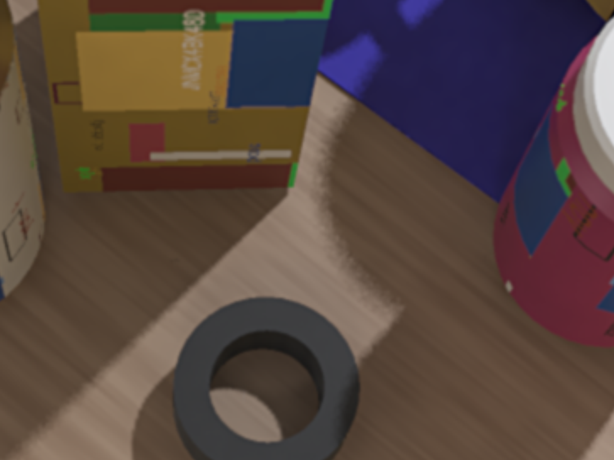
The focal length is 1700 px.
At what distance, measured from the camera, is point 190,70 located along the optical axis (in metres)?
0.430

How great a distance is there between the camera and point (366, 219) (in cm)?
51.0

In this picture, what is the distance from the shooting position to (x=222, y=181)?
50.2cm

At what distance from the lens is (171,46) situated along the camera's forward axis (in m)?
0.417

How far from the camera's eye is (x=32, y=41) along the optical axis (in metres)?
0.522
